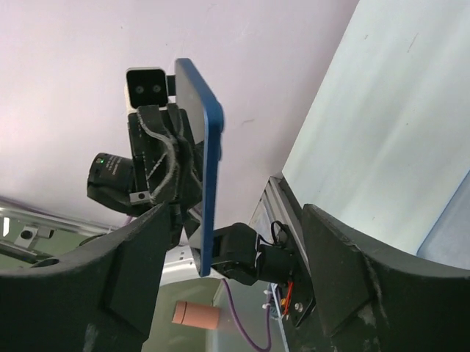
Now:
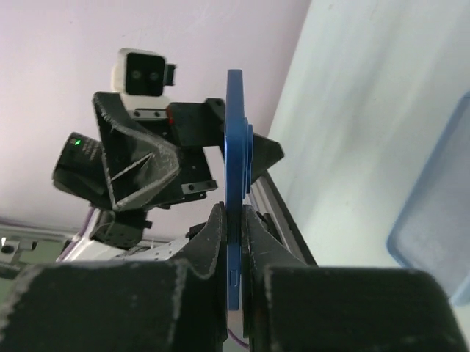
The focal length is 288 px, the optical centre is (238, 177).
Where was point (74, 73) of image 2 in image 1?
[116, 74]
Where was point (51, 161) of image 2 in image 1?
[80, 154]
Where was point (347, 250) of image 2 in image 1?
hidden
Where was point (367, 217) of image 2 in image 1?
[395, 231]
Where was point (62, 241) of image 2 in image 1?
[79, 232]
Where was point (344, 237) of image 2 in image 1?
hidden
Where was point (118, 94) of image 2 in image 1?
moved
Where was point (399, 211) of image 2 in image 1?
[428, 226]
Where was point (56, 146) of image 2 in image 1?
[88, 140]
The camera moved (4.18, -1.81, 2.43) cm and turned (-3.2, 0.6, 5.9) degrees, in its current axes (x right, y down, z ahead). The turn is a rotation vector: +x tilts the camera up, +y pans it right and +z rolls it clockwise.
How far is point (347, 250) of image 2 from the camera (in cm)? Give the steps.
Match in image 1: hidden, so can't triangulate
Depth by eye ≈ 32.7 cm
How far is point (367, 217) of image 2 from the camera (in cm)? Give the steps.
Match in image 1: (395, 231)
Lens distortion: small
Corrected for the turn = (395, 231) rotated by (3.2, -0.6, -5.9) degrees = (394, 198)
Disparity in x = 394 - 367 = 27 px
Pixels from centre = 394 - 238 = 156 px
Depth = (focal length * move right - pixels from centre * move ahead) / disparity = (288 * 4.18 - 156 * 2.43) / 27 = (1203.84 - 379.08) / 27 = 824.76 / 27 = 30.5 cm
